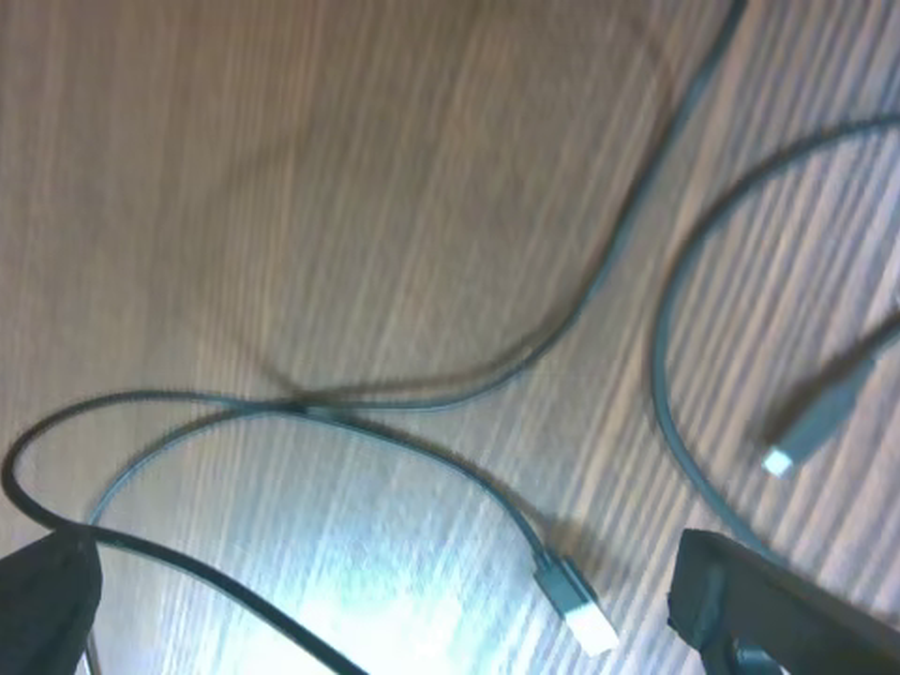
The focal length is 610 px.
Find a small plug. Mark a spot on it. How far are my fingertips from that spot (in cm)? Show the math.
Where the fingertips would meet: pixel (393, 559), depth ~ 9.5 cm
Small plug: pixel (816, 415), depth ~ 17.4 cm
Ahead = object depth - fingertip depth = 17.4 - 9.5 = 7.9 cm
Right of the fingertips ~ 12.2 cm
Down from the fingertips ~ -1.2 cm
Distance = sqrt(ahead**2 + right**2 + down**2) = sqrt(7.9**2 + 12.2**2 + (-1.2)**2) = 14.6 cm
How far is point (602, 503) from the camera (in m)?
0.201
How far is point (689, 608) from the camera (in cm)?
9.3
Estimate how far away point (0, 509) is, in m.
0.283
